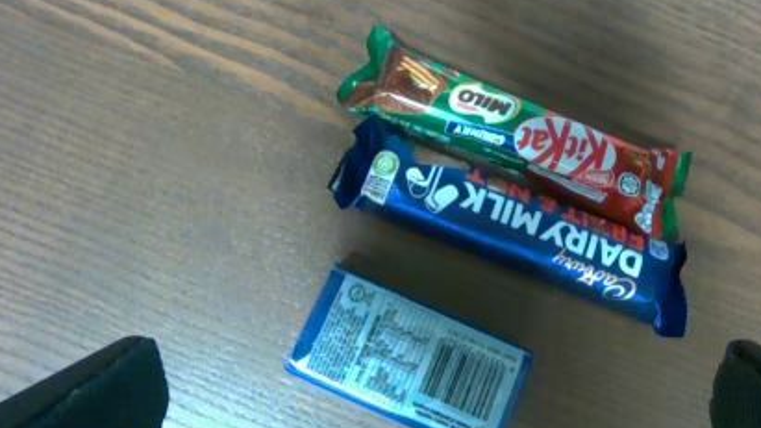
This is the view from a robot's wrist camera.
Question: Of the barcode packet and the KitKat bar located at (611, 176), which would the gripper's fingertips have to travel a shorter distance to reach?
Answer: barcode packet

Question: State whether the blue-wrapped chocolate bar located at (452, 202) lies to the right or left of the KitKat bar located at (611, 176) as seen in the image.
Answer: left

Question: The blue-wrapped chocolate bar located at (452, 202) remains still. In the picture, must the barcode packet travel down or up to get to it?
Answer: up

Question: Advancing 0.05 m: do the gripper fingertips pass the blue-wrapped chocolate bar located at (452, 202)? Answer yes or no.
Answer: no

